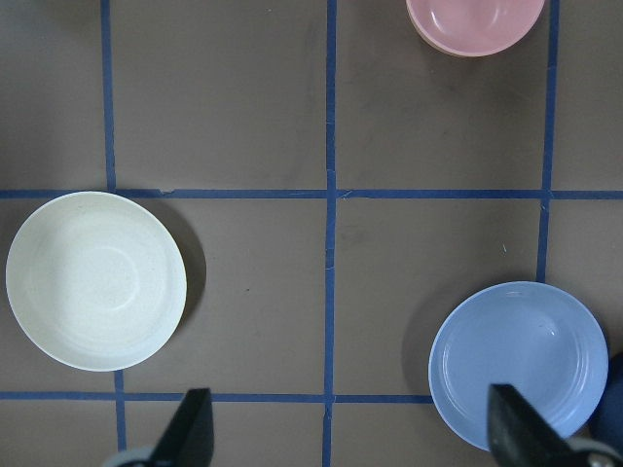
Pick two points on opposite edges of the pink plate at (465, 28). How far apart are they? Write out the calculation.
Physical size ≈ 11.0 cm
Opposite edges: (416, 28), (531, 28)
Size in pixels = 531 − 416 = 115 px
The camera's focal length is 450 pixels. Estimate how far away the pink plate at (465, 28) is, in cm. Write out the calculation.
Depth = focal length × physical size ÷ size in pixels = 450 × 11.0 ÷ 115 = 43.0 cm
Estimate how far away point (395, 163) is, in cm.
50.1
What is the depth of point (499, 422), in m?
0.137
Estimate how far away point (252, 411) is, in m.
0.536
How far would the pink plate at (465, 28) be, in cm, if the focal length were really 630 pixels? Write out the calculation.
Depth = focal length × physical size ÷ size in pixels = 630 × 11.0 ÷ 115 = 60.3 cm
